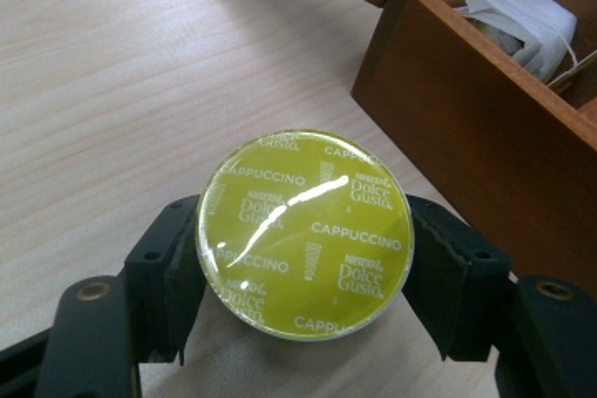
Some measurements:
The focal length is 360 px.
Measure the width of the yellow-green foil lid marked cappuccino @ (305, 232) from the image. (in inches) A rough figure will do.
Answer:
That'd be about 2 in.
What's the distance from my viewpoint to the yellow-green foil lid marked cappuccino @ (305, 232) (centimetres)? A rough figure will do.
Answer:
That's 8 cm.
